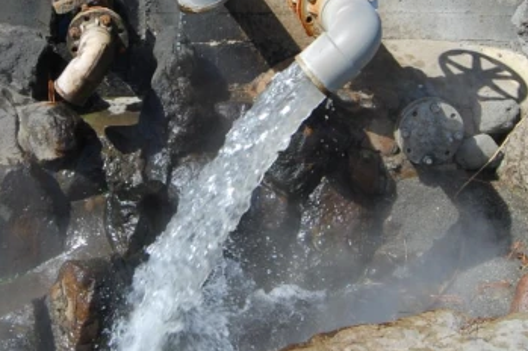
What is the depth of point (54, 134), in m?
4.754
